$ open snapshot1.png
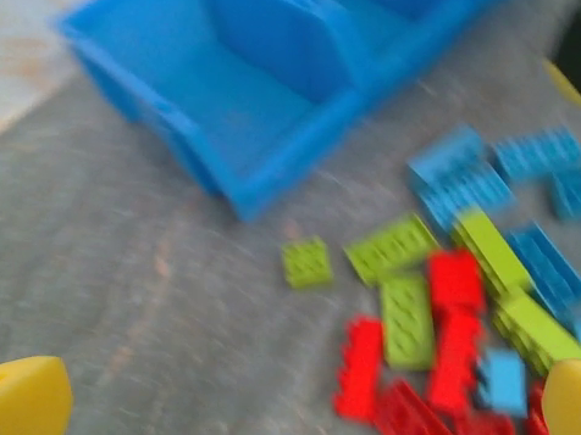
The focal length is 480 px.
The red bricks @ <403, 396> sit 30.6 cm from the camera.
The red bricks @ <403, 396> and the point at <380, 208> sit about 15.4 cm from each other.
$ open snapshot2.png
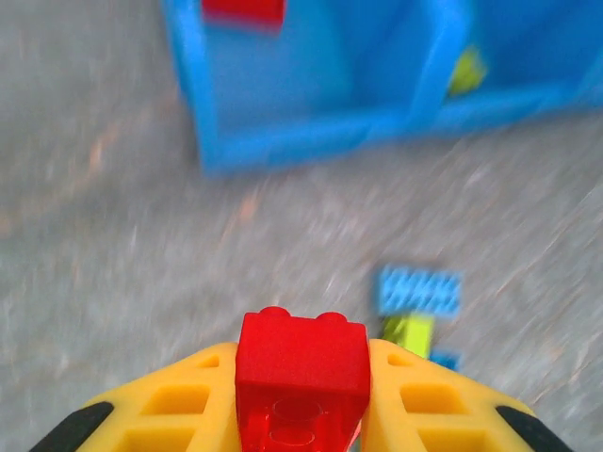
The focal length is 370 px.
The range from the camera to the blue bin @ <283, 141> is 23.5 cm.
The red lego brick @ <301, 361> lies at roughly 8.3 cm from the camera.
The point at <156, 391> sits 6.9 cm from the camera.
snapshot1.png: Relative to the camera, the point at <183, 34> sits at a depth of 50.6 cm.
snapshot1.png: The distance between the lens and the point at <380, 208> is 40.0 cm.
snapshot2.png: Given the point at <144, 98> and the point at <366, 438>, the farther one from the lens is the point at <144, 98>.
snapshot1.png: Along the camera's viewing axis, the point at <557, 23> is 47.6 cm out.
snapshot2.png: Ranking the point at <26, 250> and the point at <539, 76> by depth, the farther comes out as the point at <539, 76>.
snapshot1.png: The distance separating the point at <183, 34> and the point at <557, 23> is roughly 38.8 cm.
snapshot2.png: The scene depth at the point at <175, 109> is 28.1 cm.
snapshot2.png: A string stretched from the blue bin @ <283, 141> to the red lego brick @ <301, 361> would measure 17.5 cm.
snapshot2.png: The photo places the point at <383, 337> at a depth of 27.9 cm.
